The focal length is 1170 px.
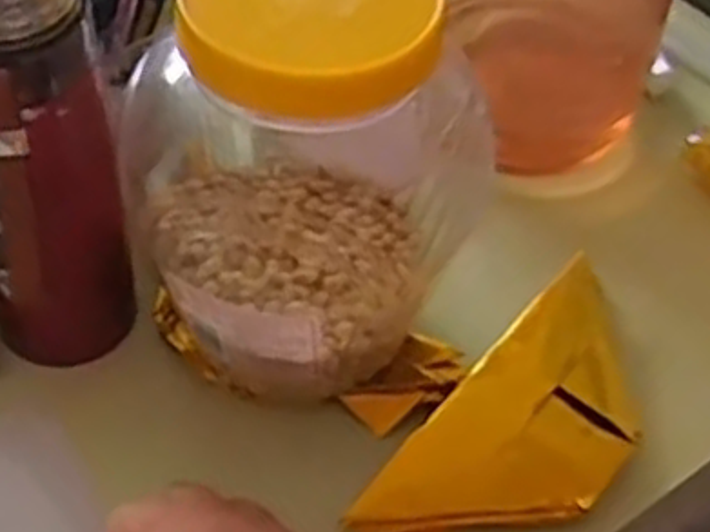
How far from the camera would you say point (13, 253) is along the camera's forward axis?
475 millimetres

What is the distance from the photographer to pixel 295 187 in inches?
22.24

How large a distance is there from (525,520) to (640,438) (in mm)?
70

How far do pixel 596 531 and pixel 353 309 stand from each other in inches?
5.53

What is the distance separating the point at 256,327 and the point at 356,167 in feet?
0.43

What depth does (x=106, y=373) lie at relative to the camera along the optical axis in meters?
0.54

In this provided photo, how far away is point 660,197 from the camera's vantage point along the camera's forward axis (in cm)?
62.0

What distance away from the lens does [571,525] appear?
0.50m

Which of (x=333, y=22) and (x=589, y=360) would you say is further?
(x=589, y=360)

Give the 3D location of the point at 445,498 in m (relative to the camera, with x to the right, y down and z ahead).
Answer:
(0.037, 0.097, 0.490)

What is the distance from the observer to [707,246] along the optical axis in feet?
1.97

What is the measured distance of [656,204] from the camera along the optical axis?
61.6 centimetres

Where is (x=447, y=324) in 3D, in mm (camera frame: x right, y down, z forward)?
(46, 29, 594)

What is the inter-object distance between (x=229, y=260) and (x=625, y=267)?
20.3 cm

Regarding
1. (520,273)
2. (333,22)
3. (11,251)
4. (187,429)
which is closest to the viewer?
(333,22)

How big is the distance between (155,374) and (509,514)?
172mm

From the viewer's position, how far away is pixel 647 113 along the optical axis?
2.197 ft

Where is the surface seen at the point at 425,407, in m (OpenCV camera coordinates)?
(0.032, 0.064, 0.535)

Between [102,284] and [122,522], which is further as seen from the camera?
[102,284]

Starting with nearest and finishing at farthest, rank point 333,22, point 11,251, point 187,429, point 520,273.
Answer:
point 333,22
point 11,251
point 187,429
point 520,273

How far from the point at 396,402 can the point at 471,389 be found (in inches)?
1.45

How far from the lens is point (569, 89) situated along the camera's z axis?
0.59 m

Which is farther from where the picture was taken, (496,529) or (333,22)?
(496,529)
